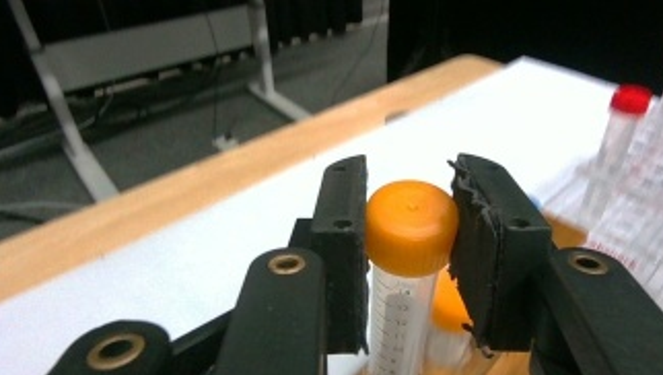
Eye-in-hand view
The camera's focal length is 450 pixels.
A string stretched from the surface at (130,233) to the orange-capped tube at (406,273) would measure 0.35m.
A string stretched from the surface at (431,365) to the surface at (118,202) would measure 0.36m.
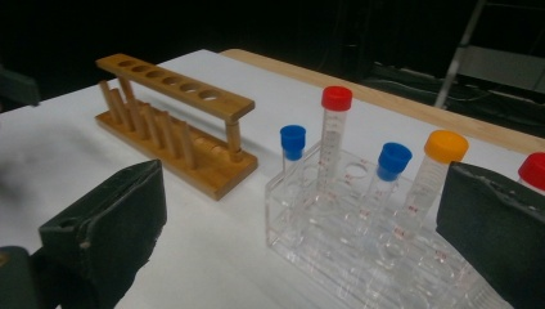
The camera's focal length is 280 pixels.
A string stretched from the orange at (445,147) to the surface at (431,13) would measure 2.11m.
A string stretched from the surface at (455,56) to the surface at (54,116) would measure 1.69m.
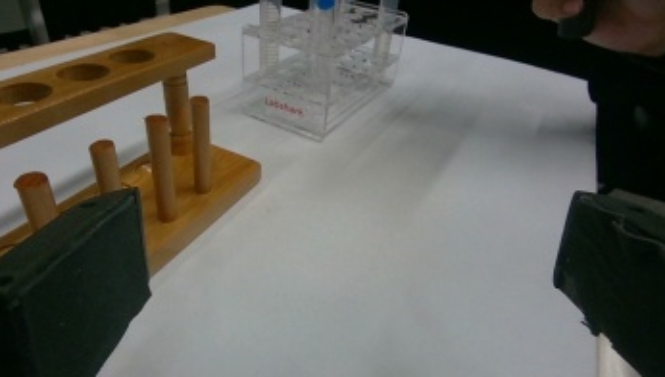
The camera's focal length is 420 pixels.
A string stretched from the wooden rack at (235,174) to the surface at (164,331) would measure 0.11m.
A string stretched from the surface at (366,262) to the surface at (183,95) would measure 0.14m.
